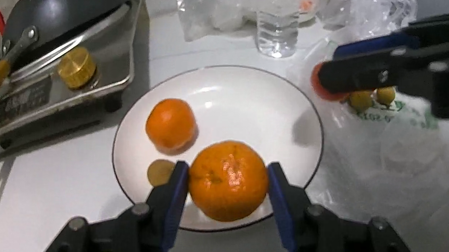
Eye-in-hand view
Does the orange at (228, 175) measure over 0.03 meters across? yep
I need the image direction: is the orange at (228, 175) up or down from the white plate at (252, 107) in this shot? down
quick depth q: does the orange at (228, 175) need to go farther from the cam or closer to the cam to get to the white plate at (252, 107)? farther
